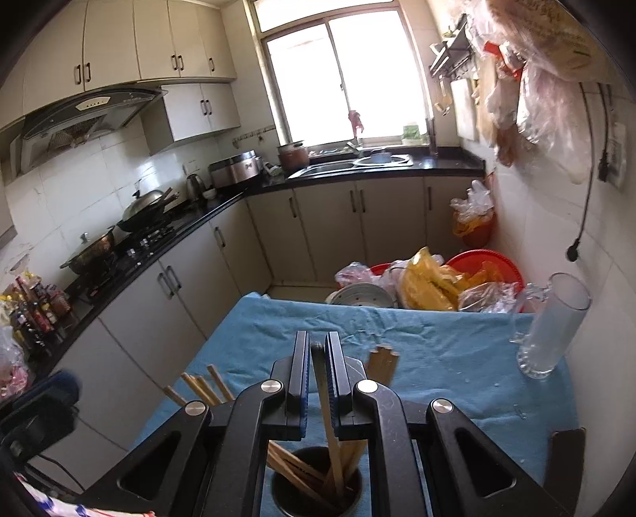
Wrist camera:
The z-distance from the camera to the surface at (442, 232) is 1.21 metres.
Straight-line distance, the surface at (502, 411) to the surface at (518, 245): 0.71 metres.
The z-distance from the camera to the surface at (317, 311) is 0.49 metres.
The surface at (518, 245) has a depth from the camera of 0.65 metres.
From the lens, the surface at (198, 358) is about 0.44 metres away.
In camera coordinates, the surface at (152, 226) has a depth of 1.12 metres.
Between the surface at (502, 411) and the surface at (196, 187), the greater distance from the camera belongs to the surface at (196, 187).
